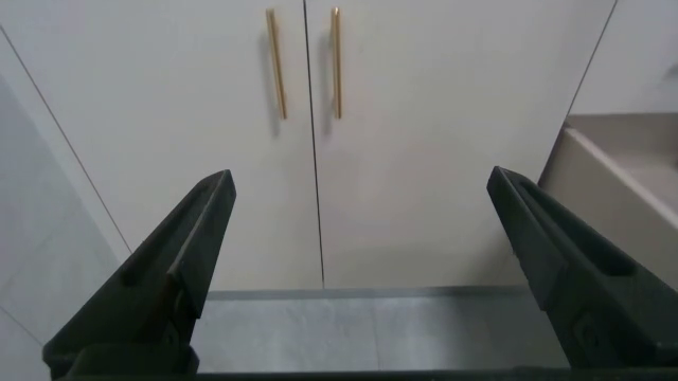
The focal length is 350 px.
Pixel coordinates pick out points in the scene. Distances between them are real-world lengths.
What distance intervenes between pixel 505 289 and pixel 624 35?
65.9cm

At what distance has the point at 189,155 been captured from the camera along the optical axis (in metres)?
0.575

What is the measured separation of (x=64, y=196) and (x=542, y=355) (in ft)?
3.410

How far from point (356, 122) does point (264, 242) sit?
12.89 inches

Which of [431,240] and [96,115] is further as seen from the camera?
[431,240]

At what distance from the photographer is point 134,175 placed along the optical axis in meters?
0.600

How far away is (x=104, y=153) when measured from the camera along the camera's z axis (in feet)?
1.876

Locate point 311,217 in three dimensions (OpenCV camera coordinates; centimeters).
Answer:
(-4.8, 4.3, 67.4)

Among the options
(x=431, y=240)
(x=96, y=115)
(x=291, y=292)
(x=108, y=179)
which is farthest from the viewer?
(x=291, y=292)

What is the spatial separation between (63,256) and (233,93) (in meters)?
0.426

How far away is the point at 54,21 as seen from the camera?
445 mm

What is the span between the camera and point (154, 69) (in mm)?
485

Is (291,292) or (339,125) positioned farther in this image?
(291,292)

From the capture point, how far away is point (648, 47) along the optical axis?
485 mm

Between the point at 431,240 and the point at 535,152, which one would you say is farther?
the point at 431,240

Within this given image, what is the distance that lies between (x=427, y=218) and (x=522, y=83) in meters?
0.292

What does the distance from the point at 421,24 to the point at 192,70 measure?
1.058ft

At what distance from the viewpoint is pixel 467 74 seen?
50.1 centimetres

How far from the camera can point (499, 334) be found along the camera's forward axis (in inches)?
32.58

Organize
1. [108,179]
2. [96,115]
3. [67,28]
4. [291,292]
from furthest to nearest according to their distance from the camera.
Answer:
[291,292] > [108,179] > [96,115] > [67,28]

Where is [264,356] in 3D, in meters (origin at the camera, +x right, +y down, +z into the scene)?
(-0.169, 0.377, 0.805)

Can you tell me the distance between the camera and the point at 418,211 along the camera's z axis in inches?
26.30

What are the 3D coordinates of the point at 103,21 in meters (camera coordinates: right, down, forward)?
(-0.304, -0.227, 0.445)
